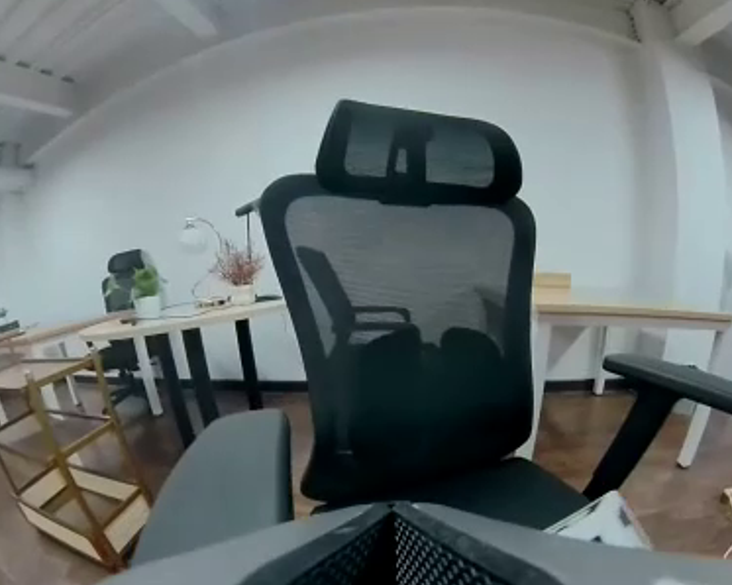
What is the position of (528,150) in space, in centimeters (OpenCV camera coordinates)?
(98.0, -92.5, 167.9)

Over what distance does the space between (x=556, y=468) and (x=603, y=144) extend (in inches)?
79.14

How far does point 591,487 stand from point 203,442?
62.5 centimetres

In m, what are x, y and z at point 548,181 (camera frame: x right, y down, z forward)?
(1.112, -0.739, 1.678)

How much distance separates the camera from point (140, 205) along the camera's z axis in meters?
2.09

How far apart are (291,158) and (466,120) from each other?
5.336 feet

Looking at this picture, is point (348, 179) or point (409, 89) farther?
point (409, 89)

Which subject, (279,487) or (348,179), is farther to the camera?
(348,179)

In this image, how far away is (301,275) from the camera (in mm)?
462

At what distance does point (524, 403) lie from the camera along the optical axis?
509 millimetres

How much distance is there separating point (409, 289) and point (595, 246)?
1850 mm

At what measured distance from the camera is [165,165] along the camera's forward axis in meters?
2.03

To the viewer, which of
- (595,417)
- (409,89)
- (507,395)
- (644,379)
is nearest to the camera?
(644,379)

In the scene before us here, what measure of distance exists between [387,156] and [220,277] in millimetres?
941

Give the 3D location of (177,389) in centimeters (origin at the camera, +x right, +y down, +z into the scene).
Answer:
(-95.5, 44.6, 129.7)

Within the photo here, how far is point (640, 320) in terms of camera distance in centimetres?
80.1

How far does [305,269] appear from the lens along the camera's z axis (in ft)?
1.53

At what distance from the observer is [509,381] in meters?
0.51

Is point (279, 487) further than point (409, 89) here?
No

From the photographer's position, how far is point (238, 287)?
1187 millimetres

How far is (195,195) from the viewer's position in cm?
201.6

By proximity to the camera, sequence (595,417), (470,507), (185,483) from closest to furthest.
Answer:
(185,483), (470,507), (595,417)

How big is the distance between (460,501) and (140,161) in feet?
9.64
